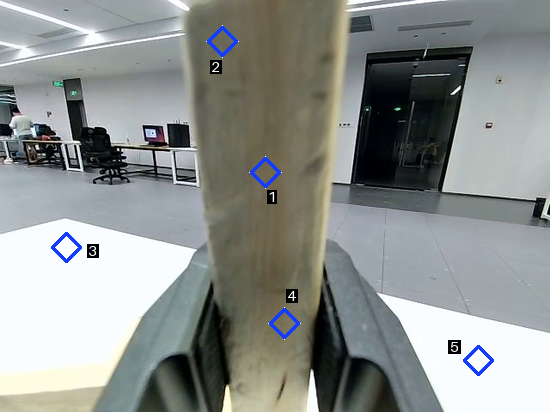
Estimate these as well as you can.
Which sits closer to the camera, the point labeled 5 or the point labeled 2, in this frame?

point labeled 2

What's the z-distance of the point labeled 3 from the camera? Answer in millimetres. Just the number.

560

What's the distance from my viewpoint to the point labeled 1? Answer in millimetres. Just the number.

49

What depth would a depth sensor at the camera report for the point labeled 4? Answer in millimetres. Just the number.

61

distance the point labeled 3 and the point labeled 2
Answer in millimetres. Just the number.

685

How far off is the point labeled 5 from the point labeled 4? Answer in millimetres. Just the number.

364

